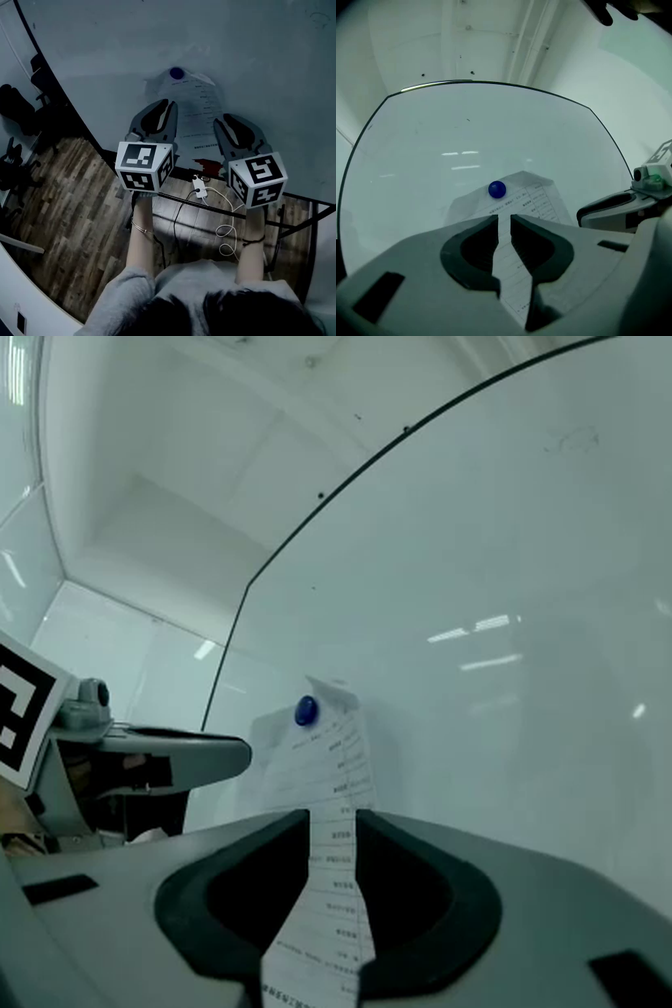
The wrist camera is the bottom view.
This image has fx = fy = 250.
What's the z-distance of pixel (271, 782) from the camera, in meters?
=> roughly 0.232 meters
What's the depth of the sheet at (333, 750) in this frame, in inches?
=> roughly 7.2 inches
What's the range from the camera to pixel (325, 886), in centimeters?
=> roughly 13.4 centimeters
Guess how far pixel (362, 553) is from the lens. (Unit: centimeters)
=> roughly 26.6 centimeters
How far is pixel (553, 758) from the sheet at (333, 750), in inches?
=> roughly 5.6 inches
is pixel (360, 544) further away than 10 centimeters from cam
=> yes
